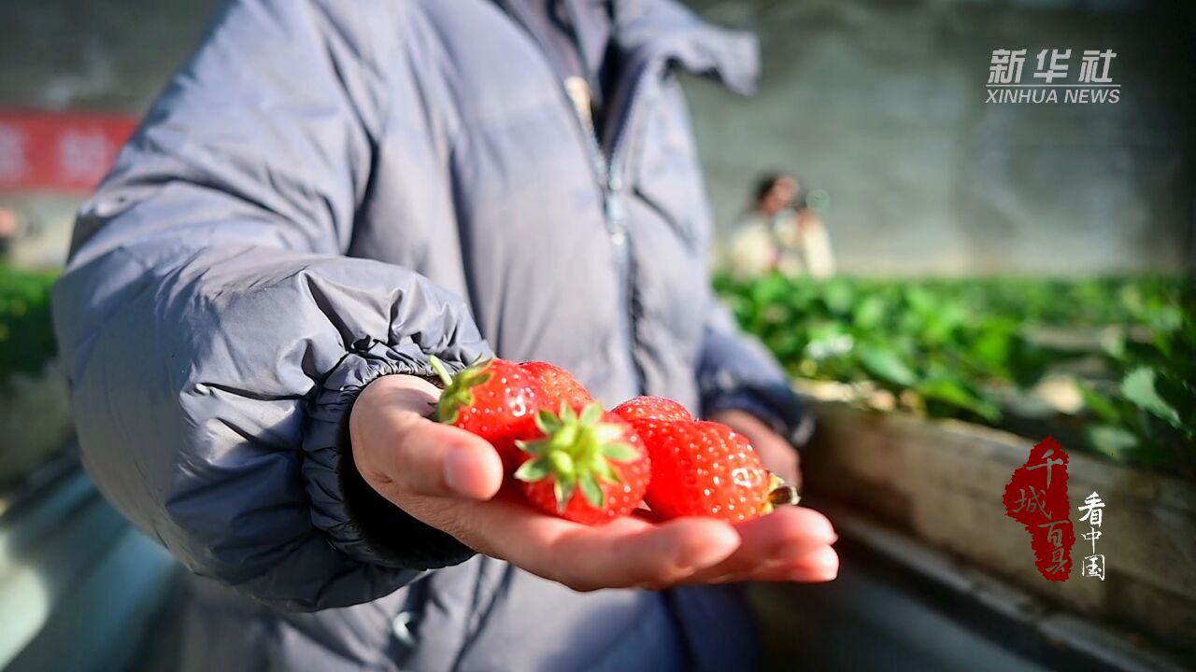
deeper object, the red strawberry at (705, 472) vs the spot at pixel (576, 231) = spot at pixel (576, 231)
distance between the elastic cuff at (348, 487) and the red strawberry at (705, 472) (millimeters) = 111
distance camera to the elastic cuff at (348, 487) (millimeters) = 385
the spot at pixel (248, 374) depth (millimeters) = 381
